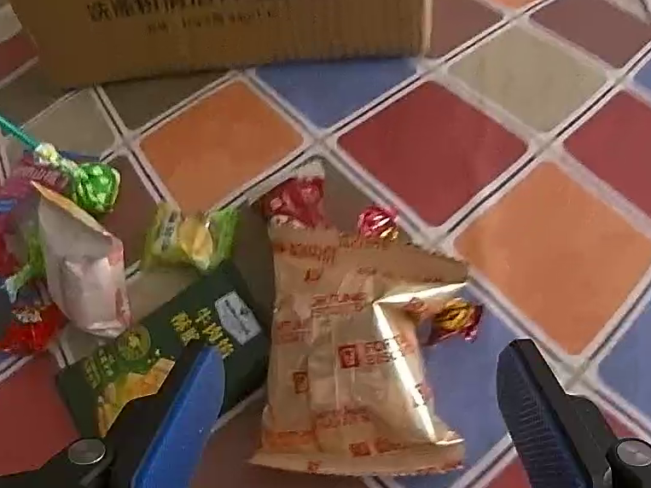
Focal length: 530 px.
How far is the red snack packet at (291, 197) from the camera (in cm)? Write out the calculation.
True span ≈ 2.9 cm
Endpoints: (254, 202), (323, 193)
Span in the image = √((323 − 254)² + (202 − 193)²) = 70 px
Depth = focal length × true span / span in the image = 530 × 2.9 / 70 = 22.0 cm
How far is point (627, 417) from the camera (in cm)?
15.5
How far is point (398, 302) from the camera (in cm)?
15.2
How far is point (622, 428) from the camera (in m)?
0.153
